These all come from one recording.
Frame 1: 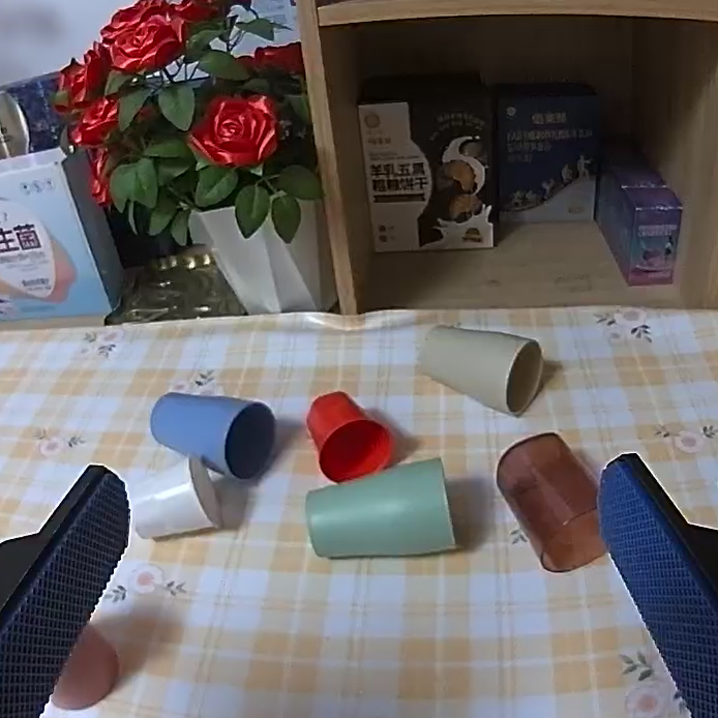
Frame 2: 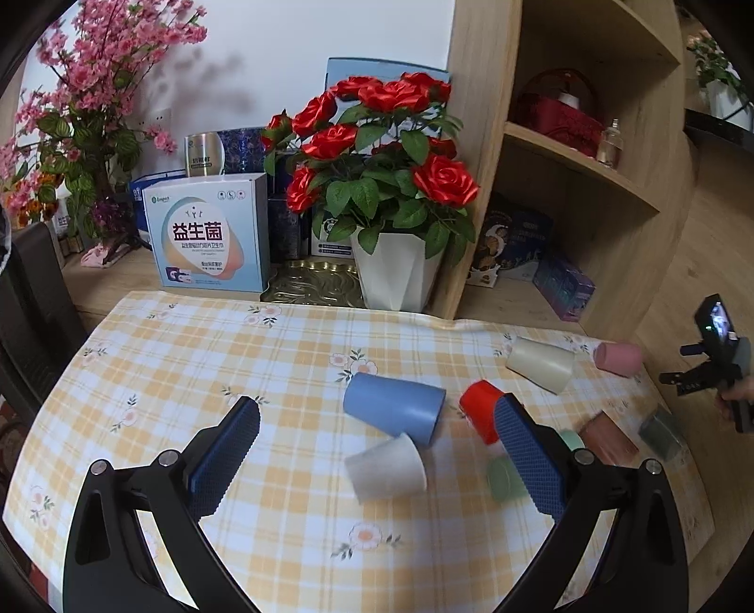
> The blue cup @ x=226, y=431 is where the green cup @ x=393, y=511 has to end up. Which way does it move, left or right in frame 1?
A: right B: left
B
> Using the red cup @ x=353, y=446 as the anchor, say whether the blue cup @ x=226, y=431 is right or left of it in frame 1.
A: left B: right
A
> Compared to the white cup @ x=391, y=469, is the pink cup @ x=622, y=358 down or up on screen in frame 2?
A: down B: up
B
